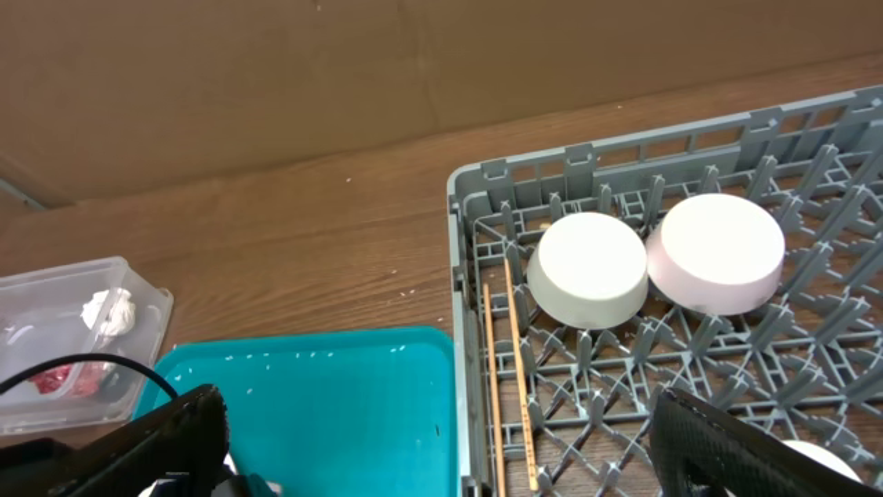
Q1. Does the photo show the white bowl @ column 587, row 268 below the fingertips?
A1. no

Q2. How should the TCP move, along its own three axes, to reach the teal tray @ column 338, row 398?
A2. left: 4.5 inches; down: 11.6 inches; forward: 12.4 inches

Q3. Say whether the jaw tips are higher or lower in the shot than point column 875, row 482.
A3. higher

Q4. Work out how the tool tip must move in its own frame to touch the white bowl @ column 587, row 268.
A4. right: 5.3 inches; down: 4.7 inches; forward: 11.6 inches

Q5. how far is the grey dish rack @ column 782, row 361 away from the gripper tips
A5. 17.3 inches

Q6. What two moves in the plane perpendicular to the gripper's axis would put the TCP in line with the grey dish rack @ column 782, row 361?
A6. right: 12.2 inches; down: 7.4 inches

